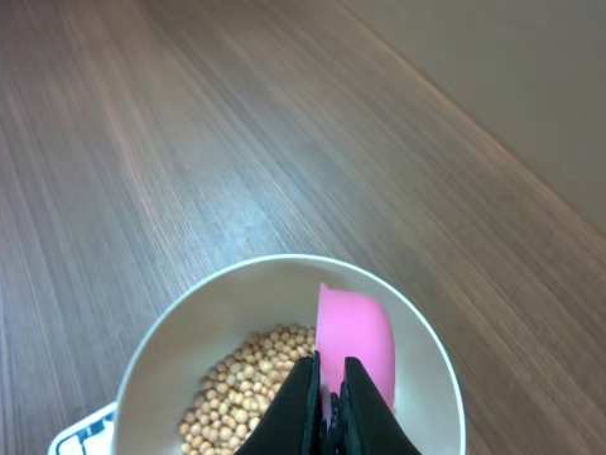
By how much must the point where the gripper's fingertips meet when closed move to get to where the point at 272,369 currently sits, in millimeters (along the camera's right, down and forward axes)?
(-25, 53, 160)

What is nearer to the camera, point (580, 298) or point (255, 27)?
point (580, 298)

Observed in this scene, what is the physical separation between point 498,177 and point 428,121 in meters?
0.104

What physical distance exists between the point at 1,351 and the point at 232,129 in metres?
0.285

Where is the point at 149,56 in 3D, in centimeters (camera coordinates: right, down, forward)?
(-19.5, -21.9, 53.4)

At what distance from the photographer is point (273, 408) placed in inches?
2.70

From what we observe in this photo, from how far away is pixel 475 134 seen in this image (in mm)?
456

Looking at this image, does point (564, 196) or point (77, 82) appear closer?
point (564, 196)

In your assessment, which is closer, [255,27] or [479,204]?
[479,204]

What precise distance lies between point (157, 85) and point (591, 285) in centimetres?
50.9

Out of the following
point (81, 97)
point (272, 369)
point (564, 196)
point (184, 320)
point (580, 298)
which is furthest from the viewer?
point (81, 97)

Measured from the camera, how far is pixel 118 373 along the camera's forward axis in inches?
12.08

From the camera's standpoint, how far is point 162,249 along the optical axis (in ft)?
1.207

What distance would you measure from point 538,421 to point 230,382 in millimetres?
222

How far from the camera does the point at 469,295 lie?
13.45 inches

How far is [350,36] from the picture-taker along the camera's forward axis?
1.865ft

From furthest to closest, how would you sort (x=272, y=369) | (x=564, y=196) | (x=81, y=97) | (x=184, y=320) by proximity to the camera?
(x=81, y=97), (x=564, y=196), (x=272, y=369), (x=184, y=320)

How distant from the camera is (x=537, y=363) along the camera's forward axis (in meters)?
0.308

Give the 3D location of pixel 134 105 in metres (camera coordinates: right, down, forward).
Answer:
(-0.191, -0.139, 0.478)

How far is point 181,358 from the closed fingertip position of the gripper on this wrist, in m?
0.166

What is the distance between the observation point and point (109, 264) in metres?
0.359

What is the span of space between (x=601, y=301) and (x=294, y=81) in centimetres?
40.2

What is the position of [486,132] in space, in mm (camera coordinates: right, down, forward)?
(212, -110, 457)

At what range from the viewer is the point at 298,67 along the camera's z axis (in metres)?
0.524

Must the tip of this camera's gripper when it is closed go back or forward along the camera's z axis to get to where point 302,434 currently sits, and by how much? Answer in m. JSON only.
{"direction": "back", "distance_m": 0.034}

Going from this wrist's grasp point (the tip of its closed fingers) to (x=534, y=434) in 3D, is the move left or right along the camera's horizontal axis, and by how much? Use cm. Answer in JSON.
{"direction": "right", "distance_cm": 15.9}

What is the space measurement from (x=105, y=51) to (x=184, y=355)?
1.512 ft
